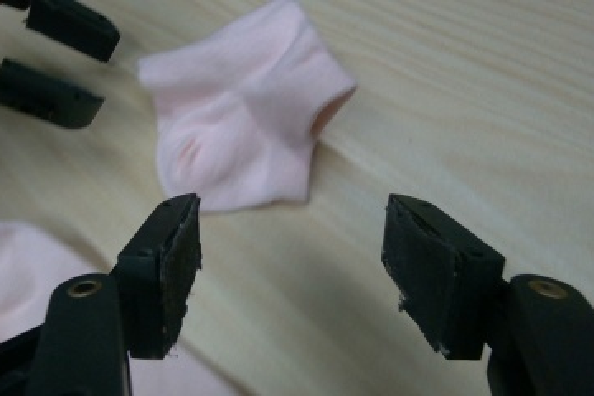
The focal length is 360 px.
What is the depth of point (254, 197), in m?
0.16
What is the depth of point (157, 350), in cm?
7.2
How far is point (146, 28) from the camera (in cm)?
21.1
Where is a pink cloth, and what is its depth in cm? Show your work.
Location: (251, 88)
Edges: (236, 21), (271, 201)
Size in pixels = √((271 - 236)² + (201 - 21)²) = 183 px
True size ≈ 7.8 cm
Depth = focal length · true size / size in pixels = 360 · 7.8 / 183 = 15.3 cm
